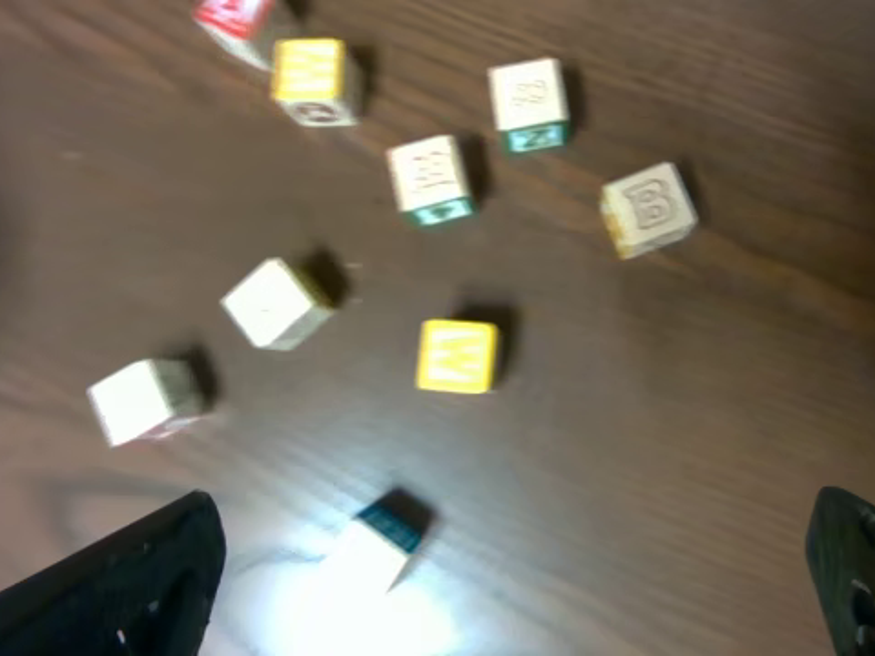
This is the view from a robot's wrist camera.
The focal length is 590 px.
Prompt: Before I do anything, I need to know how wide the yellow block at (x=458, y=343) is. Report lengths in cm.
Response: The yellow block at (x=458, y=343): about 3.3 centimeters.

Prompt: What is the distance between the camera and the whitish block at (x=648, y=212)? Report lengths in cm.
Response: Estimated at 25.2 centimeters.

